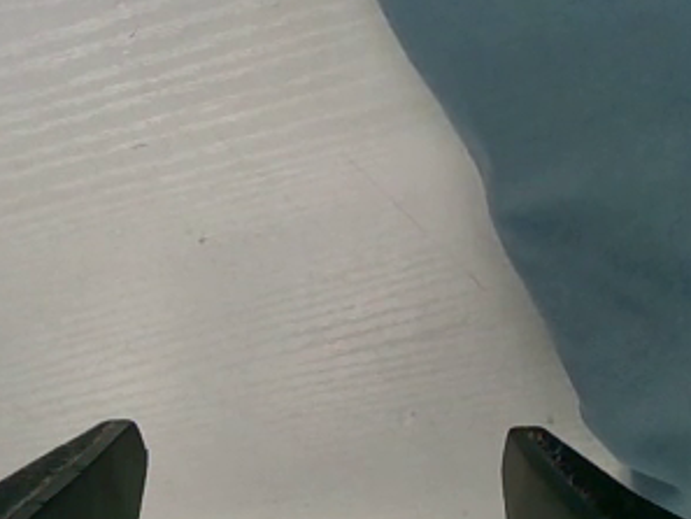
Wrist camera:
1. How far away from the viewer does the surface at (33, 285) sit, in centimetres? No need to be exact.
22 centimetres.
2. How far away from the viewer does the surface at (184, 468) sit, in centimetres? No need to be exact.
24 centimetres.
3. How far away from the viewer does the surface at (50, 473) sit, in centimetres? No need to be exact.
12 centimetres.
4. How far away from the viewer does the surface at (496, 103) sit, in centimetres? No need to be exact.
21 centimetres.
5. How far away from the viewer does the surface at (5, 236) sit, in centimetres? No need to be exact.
22 centimetres.
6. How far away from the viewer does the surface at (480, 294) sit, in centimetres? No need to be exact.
23 centimetres.
